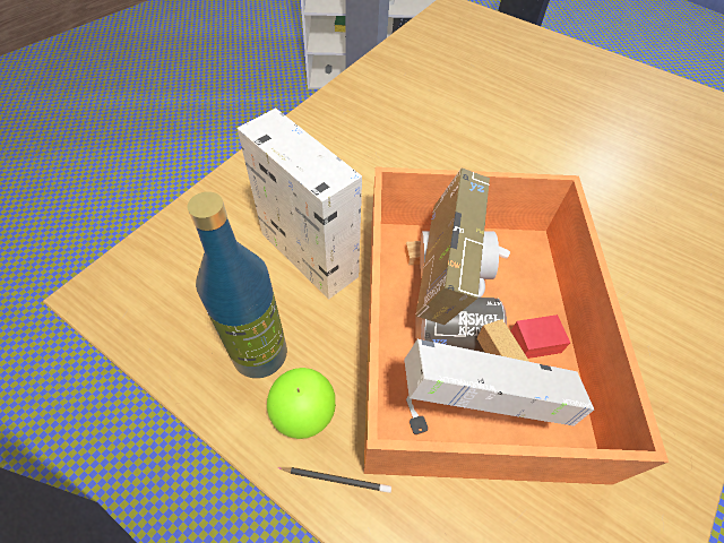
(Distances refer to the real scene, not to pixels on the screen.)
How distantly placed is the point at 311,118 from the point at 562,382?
2.234 feet

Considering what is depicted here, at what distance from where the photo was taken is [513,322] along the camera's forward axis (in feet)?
2.245

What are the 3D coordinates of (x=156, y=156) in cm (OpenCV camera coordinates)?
(-77.5, -43.3, 177.6)

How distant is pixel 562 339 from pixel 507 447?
22.1 cm

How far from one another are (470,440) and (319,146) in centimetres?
41.0

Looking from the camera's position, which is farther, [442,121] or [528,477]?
[442,121]

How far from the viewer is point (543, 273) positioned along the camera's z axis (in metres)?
0.735

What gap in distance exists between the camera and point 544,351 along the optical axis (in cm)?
64.1

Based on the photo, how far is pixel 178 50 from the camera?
2.175m

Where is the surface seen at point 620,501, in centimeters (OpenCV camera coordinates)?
(30.5, 27.2, 55.6)

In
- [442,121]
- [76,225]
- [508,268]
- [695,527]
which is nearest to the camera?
[695,527]

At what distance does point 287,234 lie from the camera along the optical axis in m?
0.675

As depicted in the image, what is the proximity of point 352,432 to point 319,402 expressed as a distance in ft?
0.267

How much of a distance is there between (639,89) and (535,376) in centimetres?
82.9

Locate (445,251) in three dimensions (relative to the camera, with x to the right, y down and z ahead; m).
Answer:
(0.099, -0.024, 0.559)

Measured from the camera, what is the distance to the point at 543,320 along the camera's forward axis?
2.132 feet

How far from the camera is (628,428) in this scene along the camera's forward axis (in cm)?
52.3

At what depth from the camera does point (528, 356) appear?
648 millimetres

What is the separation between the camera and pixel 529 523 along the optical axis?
541 mm

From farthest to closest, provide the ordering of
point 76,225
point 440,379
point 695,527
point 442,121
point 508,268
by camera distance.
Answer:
1. point 76,225
2. point 442,121
3. point 508,268
4. point 695,527
5. point 440,379

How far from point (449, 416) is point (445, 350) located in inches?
6.27

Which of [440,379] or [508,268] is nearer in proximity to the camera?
[440,379]
